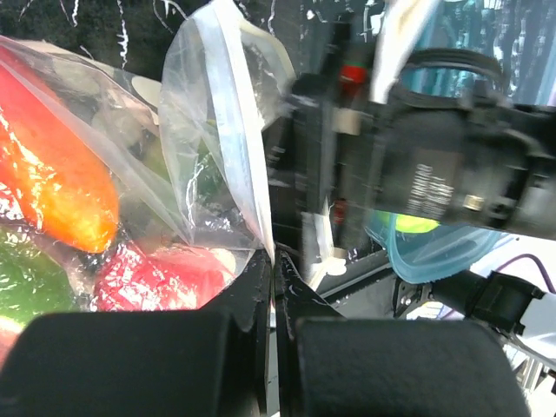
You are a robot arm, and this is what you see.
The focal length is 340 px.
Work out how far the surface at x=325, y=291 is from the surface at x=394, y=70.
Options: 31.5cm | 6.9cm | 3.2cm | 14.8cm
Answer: 31.5cm
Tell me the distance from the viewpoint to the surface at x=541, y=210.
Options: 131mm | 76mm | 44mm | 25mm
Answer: 131mm
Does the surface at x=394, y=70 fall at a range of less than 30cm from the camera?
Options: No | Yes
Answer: Yes
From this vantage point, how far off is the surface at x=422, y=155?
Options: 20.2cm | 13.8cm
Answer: 13.8cm
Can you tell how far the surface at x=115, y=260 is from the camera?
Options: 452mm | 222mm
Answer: 222mm
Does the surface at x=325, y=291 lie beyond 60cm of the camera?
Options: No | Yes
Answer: No
